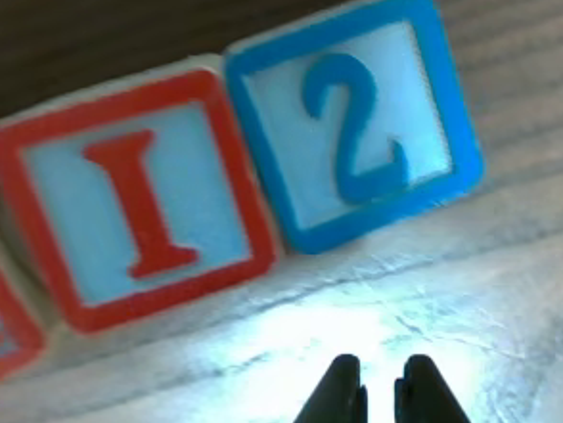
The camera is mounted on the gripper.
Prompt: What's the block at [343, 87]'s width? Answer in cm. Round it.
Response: 3 cm.

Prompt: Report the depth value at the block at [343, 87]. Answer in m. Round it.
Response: 0.08 m.

